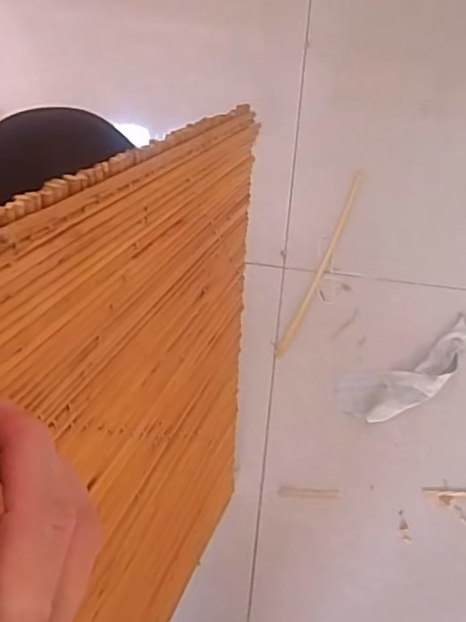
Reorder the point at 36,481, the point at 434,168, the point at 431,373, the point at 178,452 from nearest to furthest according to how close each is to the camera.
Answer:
the point at 36,481, the point at 178,452, the point at 431,373, the point at 434,168

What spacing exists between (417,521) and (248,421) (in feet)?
0.745

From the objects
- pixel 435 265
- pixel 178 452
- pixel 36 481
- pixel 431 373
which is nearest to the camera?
pixel 36 481

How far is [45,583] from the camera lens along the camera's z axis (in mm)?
154

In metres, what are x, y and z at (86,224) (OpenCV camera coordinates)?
(-0.060, -0.035, 0.228)

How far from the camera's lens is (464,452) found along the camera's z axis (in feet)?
2.221

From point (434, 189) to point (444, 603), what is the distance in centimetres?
57.4

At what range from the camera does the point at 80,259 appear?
23.0cm

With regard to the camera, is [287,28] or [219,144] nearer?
[219,144]

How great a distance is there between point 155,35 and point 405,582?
206.4 cm

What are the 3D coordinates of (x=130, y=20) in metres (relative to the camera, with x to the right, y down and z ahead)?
(-0.380, -1.072, 2.092)

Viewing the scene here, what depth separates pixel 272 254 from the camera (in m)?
0.786

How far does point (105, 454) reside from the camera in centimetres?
29.8

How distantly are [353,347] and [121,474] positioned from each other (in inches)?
17.95

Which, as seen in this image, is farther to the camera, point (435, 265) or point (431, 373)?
point (435, 265)

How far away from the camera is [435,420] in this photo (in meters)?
0.691

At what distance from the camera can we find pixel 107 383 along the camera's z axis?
28.6 cm

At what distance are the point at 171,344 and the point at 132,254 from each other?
0.352 feet

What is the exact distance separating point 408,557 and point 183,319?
426 millimetres

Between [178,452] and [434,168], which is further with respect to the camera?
[434,168]

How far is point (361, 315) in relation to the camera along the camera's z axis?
0.746 metres

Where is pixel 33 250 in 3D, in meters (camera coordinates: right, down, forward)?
(-0.069, -0.021, 0.194)

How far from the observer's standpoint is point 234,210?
18.70 inches
